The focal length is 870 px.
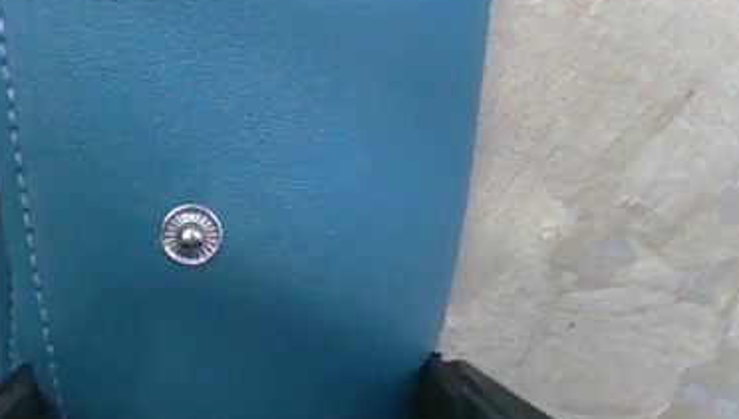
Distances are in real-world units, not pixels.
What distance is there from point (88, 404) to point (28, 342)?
12 millimetres

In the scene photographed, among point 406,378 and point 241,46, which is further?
point 406,378

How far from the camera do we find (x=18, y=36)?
0.101m

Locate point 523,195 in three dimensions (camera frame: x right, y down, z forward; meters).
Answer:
(0.027, -0.003, 0.161)

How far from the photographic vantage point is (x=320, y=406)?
12.8 cm

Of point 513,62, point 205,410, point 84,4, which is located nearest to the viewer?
point 84,4

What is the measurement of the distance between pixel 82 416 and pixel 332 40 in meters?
0.063

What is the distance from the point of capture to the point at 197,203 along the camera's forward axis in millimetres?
113

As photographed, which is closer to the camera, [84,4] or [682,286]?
[84,4]

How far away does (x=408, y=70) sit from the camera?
0.391 ft

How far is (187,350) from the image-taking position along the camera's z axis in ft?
0.391

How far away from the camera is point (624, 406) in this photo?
7.00 inches

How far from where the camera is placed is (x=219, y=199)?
11.4 centimetres

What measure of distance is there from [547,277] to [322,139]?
0.067 meters

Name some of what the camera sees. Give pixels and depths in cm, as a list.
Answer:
- teal card holder [237,193]: 11.5 cm

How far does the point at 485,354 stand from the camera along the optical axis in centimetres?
17.0

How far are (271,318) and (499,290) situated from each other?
5.8 cm

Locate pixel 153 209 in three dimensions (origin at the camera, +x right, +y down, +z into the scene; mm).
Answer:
(-29, 0, 112)
